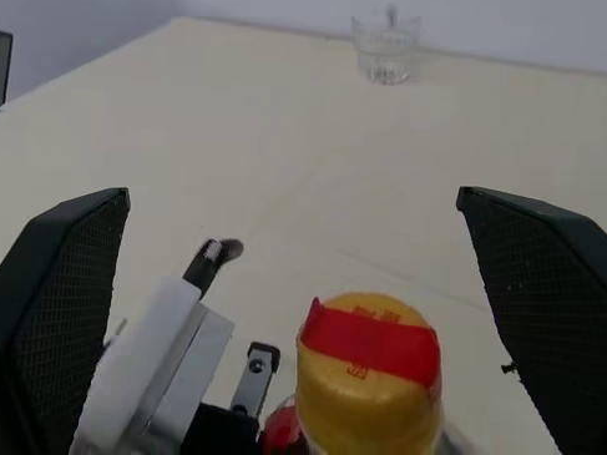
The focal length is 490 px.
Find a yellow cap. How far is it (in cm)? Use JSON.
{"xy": [365, 368], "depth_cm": 9.8}
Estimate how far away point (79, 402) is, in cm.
7.5
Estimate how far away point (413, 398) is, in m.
0.093
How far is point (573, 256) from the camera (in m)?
0.069
